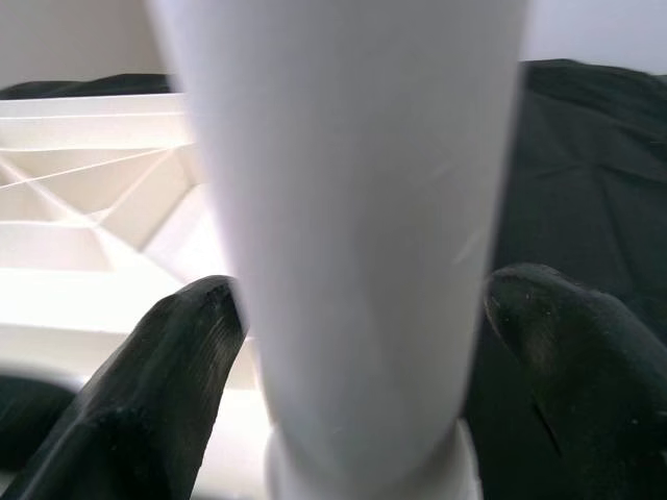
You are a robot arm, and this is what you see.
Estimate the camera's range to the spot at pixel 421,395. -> 7.1 centimeters
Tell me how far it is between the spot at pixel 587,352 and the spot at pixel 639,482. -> 1.8 centimeters
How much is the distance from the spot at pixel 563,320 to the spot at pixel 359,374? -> 3.6 centimeters
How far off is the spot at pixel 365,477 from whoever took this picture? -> 7.4 centimeters
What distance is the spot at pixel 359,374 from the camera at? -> 6.5 centimeters
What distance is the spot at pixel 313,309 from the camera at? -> 6.3 centimeters
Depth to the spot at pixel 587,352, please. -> 6.6 centimeters
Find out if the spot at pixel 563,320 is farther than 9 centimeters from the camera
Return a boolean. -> False
